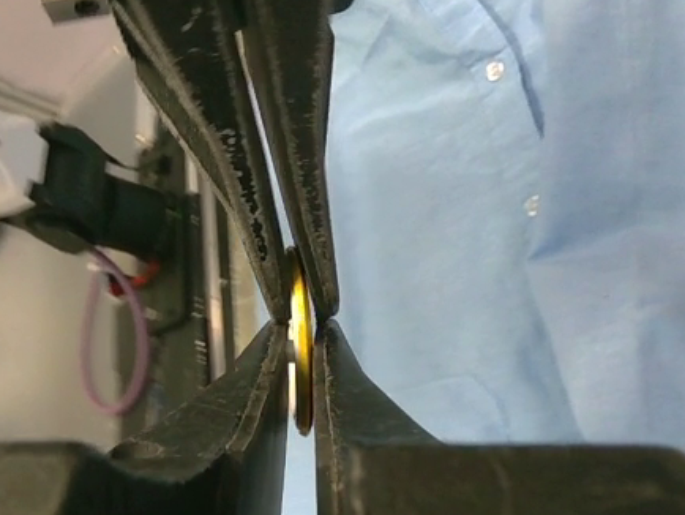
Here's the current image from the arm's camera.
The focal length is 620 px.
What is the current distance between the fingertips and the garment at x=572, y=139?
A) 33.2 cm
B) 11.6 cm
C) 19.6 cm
C

